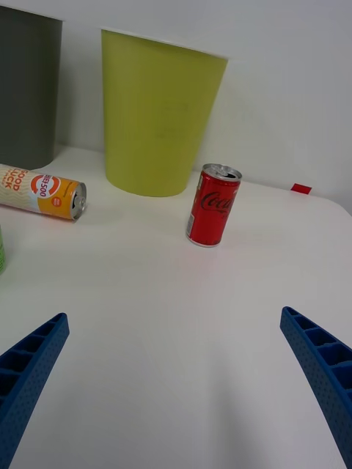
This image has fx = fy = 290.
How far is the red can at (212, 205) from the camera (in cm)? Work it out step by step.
Real size ≈ 11.2 cm
Edge pixels: (203, 246), (223, 165)
Apparent size = √((223 − 203)² + (246 − 165)²) = 83 px
Distance from the camera = focal length × real size ÷ apparent size = 290 × 11.2 ÷ 83 = 39.1 cm
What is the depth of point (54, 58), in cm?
44.6
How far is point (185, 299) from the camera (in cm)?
31.2
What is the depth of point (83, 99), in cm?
57.9
